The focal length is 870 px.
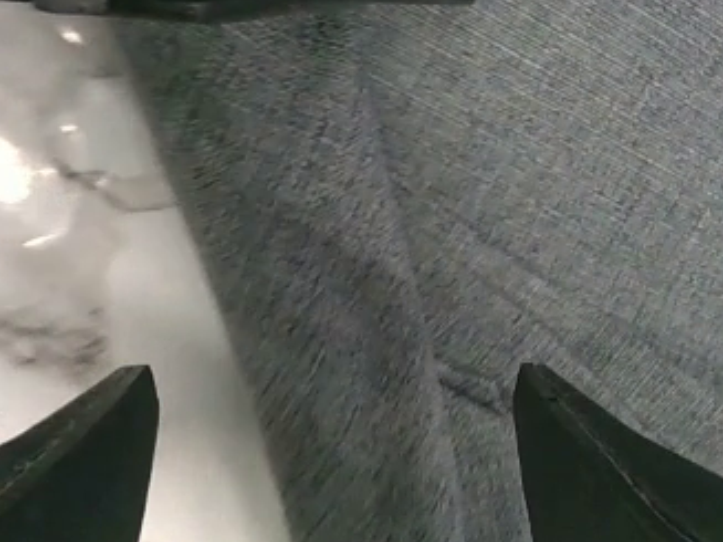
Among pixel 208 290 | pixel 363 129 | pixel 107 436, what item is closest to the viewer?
pixel 107 436

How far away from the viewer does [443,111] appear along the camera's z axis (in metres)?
0.187

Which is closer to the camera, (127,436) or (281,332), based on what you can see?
(127,436)

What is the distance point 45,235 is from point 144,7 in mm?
99

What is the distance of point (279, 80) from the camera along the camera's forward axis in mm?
160

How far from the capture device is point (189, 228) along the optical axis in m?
0.171

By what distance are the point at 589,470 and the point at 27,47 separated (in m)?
0.133

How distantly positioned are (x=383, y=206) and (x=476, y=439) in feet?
0.232

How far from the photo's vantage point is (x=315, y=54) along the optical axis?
0.163m

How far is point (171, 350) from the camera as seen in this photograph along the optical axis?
0.632 ft

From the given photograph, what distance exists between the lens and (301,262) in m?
0.167

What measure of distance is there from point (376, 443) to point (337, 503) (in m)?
0.015

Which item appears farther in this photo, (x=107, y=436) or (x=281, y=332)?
(x=281, y=332)

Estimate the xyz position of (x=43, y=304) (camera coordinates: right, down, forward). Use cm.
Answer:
(-6.8, 0.7, 18.5)

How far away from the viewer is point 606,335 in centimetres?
21.0

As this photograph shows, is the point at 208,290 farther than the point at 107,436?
Yes

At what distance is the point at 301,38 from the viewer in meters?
0.161

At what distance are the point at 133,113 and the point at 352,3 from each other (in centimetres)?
6.6

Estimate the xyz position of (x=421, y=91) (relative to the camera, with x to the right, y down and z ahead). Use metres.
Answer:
(0.013, -0.038, 0.185)

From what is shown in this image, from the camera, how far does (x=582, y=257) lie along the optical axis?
0.665 feet

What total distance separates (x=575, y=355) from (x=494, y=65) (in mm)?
72

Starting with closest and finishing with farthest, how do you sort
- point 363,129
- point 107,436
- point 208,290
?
point 107,436, point 363,129, point 208,290

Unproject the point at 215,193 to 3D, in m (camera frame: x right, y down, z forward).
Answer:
(-0.027, -0.015, 0.164)
